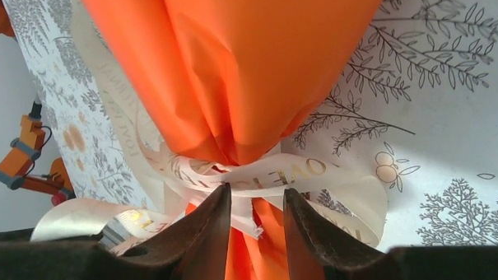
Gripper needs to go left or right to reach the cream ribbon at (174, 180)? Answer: Left for the cream ribbon at (174, 180).
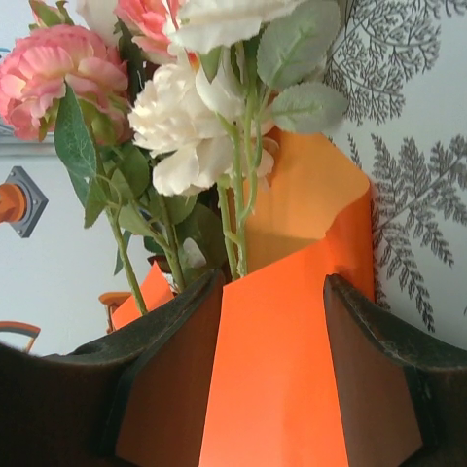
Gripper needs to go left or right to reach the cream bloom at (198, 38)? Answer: Left for the cream bloom at (198, 38).
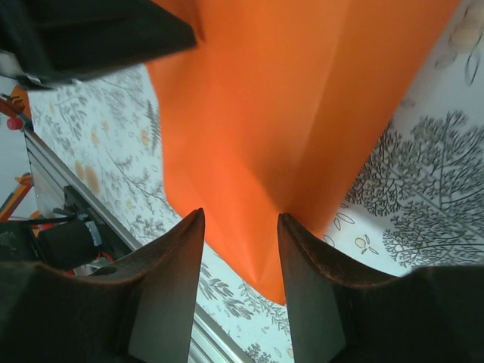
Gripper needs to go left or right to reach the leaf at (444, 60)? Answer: Right for the leaf at (444, 60).
